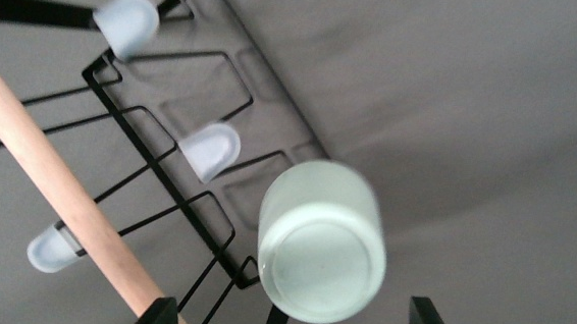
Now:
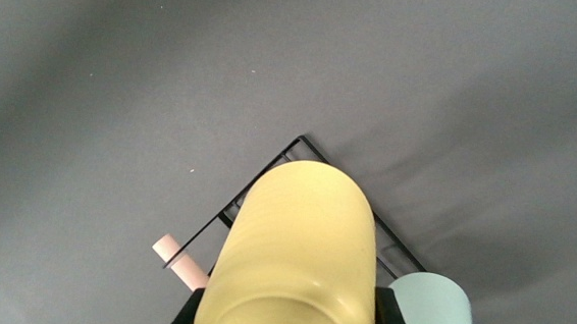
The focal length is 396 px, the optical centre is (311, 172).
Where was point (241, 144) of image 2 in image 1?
out of view
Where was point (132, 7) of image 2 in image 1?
out of view
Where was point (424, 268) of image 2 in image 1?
hidden
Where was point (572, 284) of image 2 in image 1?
[509, 214]
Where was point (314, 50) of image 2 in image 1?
out of view
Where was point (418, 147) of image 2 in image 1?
[355, 12]
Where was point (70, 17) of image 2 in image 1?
out of view
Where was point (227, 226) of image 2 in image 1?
[95, 93]
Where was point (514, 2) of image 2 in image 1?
out of view
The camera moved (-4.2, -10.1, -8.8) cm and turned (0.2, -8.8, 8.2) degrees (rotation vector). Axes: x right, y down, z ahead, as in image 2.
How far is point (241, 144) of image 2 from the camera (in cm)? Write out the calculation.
Match in image 1: out of view, so can't triangulate
Depth ≈ 40.8 cm
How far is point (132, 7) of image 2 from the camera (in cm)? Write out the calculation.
Match in image 1: out of view, so can't triangulate
Depth ≈ 38.9 cm
